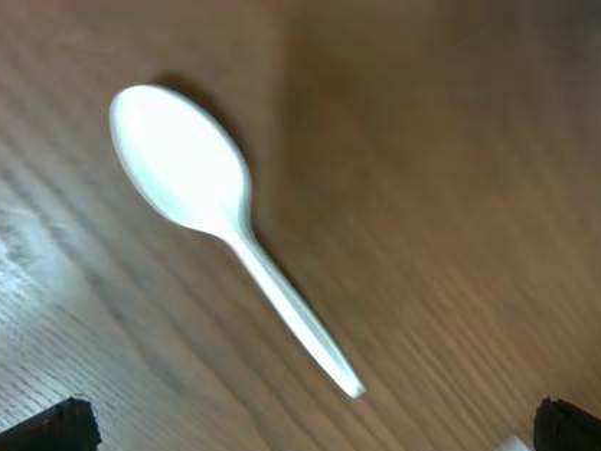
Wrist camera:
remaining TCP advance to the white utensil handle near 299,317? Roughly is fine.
11 centimetres.
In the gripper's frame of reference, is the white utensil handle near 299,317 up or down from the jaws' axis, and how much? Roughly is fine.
5 centimetres down.
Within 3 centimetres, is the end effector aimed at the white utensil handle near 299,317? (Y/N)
N.
